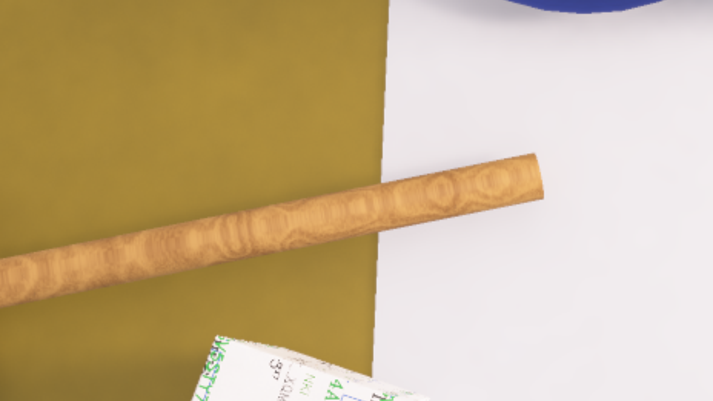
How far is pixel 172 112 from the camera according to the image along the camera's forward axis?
549 millimetres

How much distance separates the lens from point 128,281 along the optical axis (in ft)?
1.703

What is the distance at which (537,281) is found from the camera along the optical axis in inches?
19.92

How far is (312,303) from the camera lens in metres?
0.520

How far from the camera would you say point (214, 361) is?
38.7 centimetres

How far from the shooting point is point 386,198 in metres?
0.498
